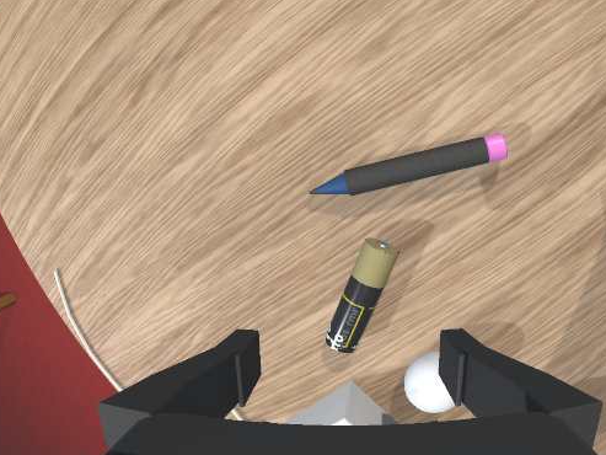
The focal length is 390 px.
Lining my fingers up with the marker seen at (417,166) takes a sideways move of 1.4 in right.
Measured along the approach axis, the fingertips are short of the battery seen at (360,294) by 2.4 in.
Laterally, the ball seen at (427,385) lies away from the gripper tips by 1.8 in right.
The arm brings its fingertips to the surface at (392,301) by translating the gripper 1.1 in right, 0.2 in up and 3.2 in forward.
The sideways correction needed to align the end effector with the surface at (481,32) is 3.0 in right.
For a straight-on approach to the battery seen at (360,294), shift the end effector 0.2 in right and 0.5 in up.
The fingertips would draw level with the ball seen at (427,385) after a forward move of 2.0 in.
